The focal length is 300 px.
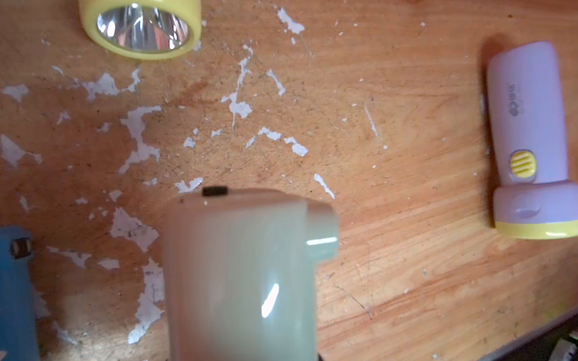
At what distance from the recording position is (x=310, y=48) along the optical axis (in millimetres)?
180

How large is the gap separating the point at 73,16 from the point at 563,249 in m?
0.400

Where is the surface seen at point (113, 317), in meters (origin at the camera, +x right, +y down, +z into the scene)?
(-0.083, 0.061, 0.125)

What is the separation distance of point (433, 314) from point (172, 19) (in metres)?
0.236

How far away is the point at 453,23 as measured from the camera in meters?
0.237

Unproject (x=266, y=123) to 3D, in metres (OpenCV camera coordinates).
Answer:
(-0.014, -0.029, 0.165)

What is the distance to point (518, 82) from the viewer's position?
0.742 feet

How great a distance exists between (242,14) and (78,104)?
9.3 centimetres

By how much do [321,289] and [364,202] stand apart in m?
0.058

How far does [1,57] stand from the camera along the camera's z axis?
108 millimetres

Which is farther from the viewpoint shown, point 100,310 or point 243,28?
point 243,28

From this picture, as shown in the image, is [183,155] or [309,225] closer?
[309,225]

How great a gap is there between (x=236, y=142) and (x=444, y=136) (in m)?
0.154

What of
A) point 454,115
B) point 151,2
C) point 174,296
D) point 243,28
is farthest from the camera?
point 454,115

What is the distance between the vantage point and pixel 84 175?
121mm

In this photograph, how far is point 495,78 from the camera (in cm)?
23.6

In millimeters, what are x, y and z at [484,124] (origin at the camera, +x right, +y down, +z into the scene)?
(144, -38, 252)

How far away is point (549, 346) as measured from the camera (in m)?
0.281

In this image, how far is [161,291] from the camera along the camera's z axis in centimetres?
13.5

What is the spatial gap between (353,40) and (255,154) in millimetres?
93

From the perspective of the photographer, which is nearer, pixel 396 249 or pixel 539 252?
pixel 396 249

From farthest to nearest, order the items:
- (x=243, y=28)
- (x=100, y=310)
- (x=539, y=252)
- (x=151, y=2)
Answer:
1. (x=539, y=252)
2. (x=243, y=28)
3. (x=100, y=310)
4. (x=151, y=2)

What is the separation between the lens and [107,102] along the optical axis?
0.127m
